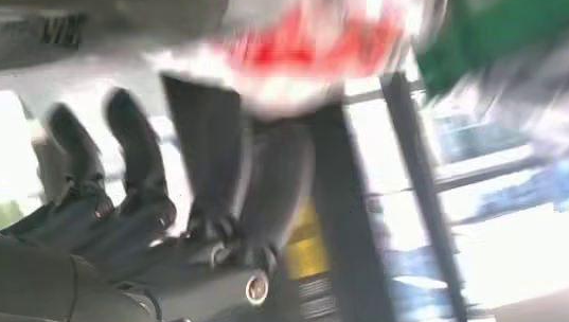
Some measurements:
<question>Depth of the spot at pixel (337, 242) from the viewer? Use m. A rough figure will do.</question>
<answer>0.38 m</answer>
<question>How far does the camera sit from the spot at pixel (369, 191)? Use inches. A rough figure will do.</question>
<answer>16 in</answer>
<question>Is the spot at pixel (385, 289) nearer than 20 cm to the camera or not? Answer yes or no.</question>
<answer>no</answer>
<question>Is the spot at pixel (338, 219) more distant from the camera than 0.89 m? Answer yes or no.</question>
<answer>no</answer>
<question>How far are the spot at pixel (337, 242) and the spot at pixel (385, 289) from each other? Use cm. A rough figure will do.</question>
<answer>6 cm</answer>
